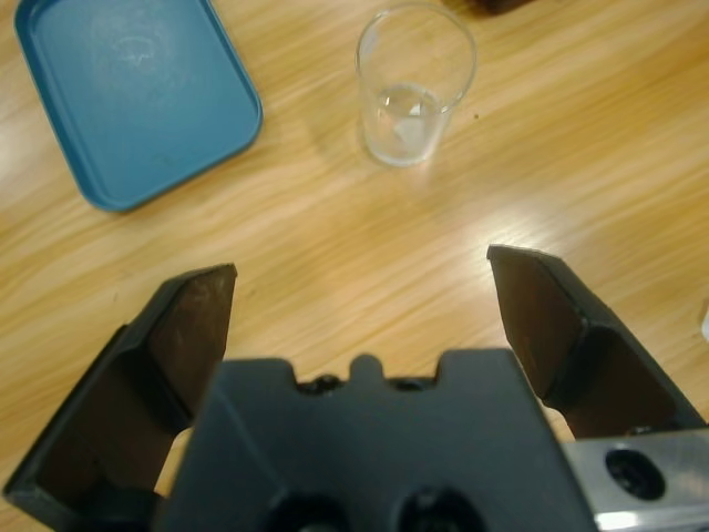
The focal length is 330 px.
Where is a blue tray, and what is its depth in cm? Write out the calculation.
Position in the image: (146, 91)
Opposite edges: (48, 116), (227, 37)
Apparent span = √((227 - 48)² + (116 - 37)²) = 196 px
Physical span ≈ 17.6 cm
Depth = focal length · physical span / apparent span = 330 · 17.6 / 196 = 29.6 cm
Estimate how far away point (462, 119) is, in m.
0.276
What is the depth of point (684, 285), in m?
0.266
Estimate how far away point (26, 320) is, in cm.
28.7
